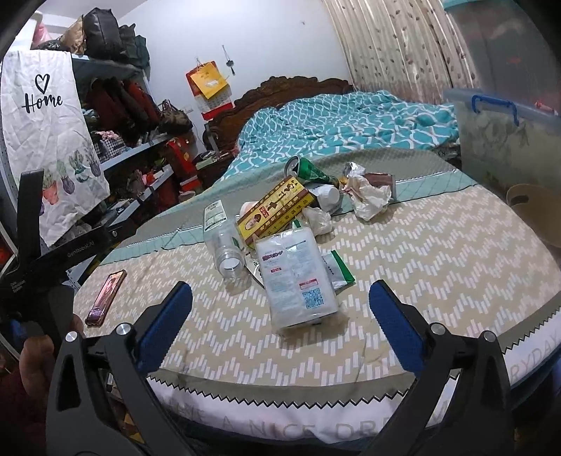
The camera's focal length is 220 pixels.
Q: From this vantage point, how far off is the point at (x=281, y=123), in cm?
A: about 187.4 centimetres
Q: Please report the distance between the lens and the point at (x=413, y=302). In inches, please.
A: about 7.2 inches
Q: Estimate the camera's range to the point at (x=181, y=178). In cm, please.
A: about 210.1 centimetres
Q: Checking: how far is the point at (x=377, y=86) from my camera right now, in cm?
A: about 165.8 centimetres
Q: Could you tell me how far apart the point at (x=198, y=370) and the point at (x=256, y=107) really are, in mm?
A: about 2440 millimetres
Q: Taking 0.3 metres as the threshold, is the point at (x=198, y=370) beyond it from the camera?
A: no
